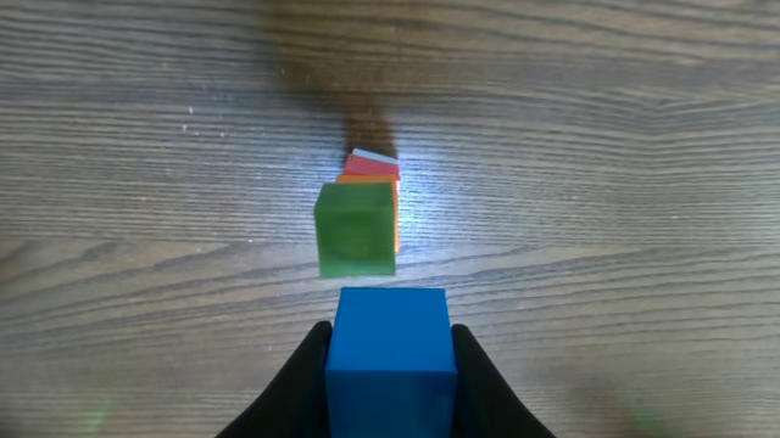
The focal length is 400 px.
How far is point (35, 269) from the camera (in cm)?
24.5
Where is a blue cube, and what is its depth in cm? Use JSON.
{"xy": [390, 366], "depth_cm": 8.0}
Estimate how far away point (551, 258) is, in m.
0.253
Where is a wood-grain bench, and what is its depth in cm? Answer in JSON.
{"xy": [609, 146], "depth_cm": 22.6}
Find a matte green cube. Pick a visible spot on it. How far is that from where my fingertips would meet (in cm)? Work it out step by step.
Where the fingertips would meet: pixel (389, 345), depth ≈ 9.9 cm
Matte green cube: pixel (356, 229), depth ≈ 13.4 cm
Ahead = object depth − fingertip depth = 13.4 − 9.9 = 3.5 cm
Right of the fingertips ≈ -1.1 cm
Down from the fingertips ≈ -2.9 cm
Straight-line distance = √(ahead² + right² + down²) = √(3.5² + (-1.1)² + (-2.9)²) = 4.7 cm
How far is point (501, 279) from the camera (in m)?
0.258
